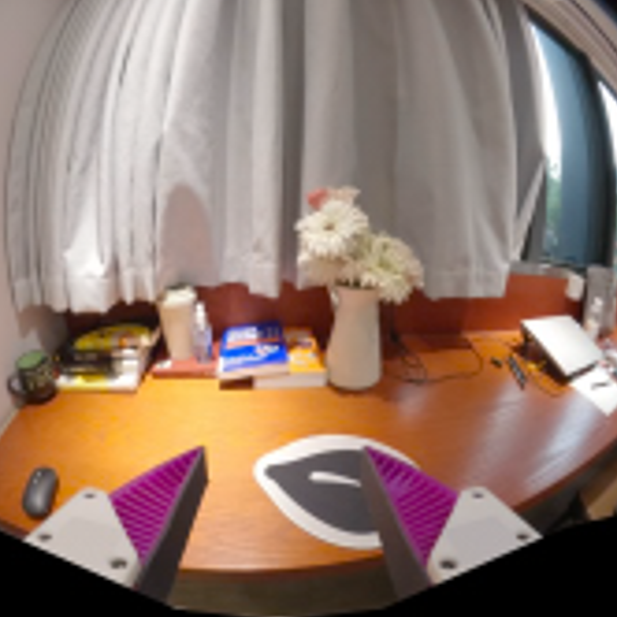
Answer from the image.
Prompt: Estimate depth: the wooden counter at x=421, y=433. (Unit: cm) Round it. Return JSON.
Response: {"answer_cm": 53}

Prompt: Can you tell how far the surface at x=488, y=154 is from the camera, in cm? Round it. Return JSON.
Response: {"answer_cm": 65}

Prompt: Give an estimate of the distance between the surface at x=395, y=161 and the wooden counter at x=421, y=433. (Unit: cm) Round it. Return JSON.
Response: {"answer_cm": 61}

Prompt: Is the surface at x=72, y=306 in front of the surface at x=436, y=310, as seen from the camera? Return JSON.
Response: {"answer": true}

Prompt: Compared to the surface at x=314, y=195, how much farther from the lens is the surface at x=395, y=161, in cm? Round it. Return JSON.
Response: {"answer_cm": 16}

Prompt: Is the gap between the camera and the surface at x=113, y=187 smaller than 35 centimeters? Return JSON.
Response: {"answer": false}

